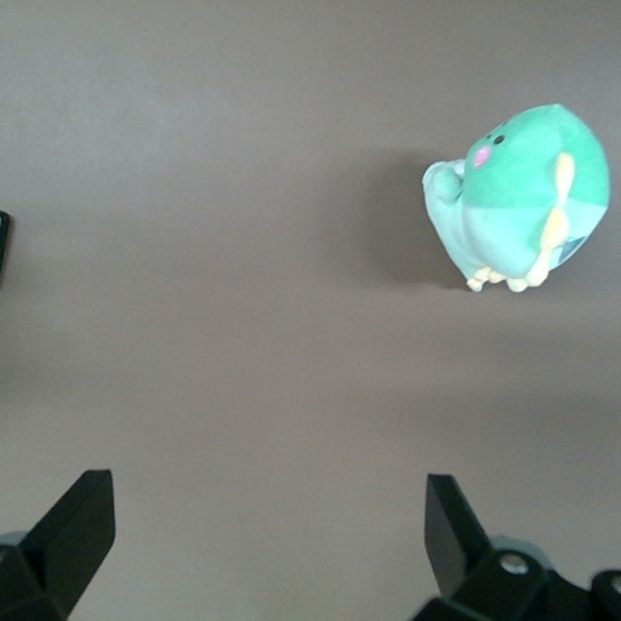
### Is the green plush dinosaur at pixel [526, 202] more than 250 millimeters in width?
nope

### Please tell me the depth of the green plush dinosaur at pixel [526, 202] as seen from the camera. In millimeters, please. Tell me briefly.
Looks like 372 millimeters.

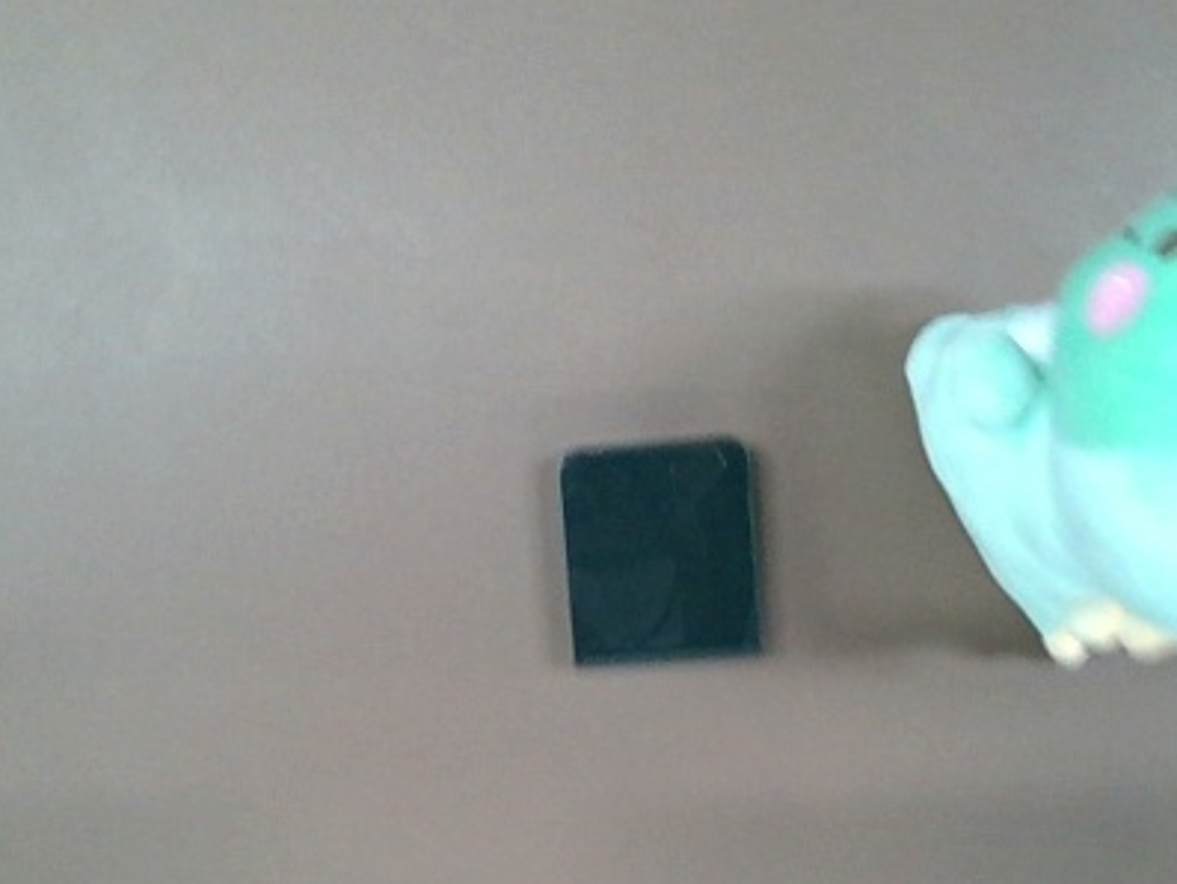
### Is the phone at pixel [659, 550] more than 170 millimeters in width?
nope

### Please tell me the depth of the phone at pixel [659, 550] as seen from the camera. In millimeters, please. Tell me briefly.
Looks like 429 millimeters.

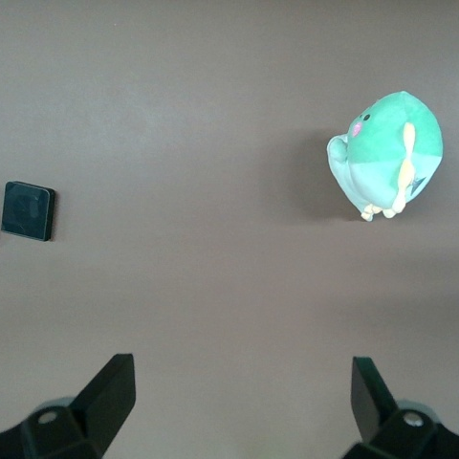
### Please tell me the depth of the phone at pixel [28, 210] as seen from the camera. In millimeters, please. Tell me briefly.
Looks like 579 millimeters.

